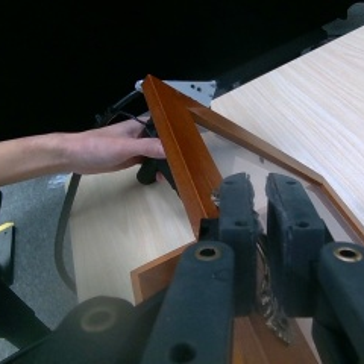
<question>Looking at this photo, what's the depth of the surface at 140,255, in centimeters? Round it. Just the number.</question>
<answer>39</answer>
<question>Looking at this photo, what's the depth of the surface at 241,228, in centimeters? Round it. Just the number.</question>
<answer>8</answer>
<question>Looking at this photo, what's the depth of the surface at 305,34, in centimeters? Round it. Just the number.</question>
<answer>122</answer>
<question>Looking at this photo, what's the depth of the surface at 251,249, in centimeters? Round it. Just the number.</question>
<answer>8</answer>
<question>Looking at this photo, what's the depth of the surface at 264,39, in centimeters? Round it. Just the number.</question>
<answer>117</answer>
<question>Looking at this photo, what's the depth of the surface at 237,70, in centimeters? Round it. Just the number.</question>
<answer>119</answer>
